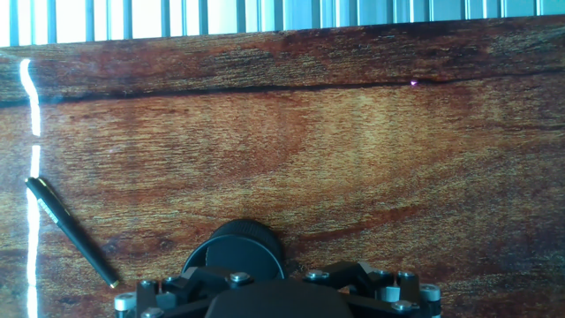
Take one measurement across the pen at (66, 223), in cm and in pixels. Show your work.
Actual size ≈ 14.1 cm
Opposite edges: (30, 177), (115, 285)
Apparent size = √((115 - 30)² + (285 - 177)²) = 137 px
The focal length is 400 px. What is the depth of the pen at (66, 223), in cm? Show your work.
Distance = focal length · actual size / apparent size = 400 · 14.1 / 137 = 41.2 cm
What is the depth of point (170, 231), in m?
0.421
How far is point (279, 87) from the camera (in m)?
0.423
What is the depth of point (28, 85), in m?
0.418
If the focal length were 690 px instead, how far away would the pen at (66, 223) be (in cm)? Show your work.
Distance = focal length · actual size / apparent size = 690 · 14.1 / 137 = 71.0 cm
